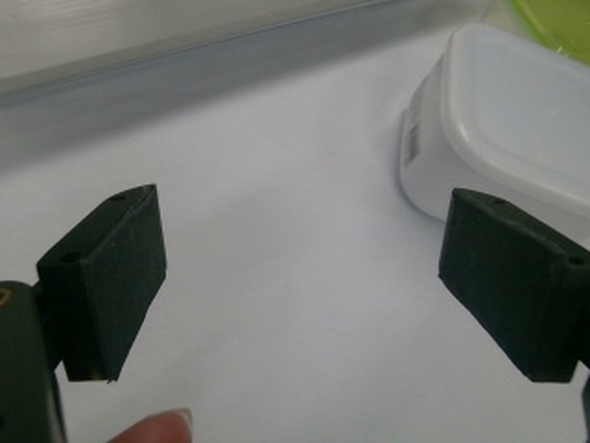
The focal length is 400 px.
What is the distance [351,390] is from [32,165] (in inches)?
7.55

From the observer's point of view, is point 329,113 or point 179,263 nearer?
point 179,263

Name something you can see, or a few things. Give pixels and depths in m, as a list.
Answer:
- white container (530, 139): 0.207 m

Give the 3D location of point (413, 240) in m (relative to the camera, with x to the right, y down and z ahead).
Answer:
(0.070, 0.011, 0.241)

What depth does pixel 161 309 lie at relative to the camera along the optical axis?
182mm

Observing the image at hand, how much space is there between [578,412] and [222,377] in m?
0.19

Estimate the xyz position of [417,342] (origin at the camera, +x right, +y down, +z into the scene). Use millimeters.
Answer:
(64, 63, 212)

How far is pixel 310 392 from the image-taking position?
185mm

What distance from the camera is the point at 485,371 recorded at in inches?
8.48

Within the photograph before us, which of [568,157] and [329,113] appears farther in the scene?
[329,113]

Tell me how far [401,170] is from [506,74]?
76 mm

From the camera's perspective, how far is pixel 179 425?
0.16 metres

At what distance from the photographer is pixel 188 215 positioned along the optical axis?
0.21 m

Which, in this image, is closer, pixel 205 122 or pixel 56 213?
pixel 56 213

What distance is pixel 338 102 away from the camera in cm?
27.5

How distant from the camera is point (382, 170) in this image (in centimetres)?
25.9

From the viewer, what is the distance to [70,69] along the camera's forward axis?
0.698 ft
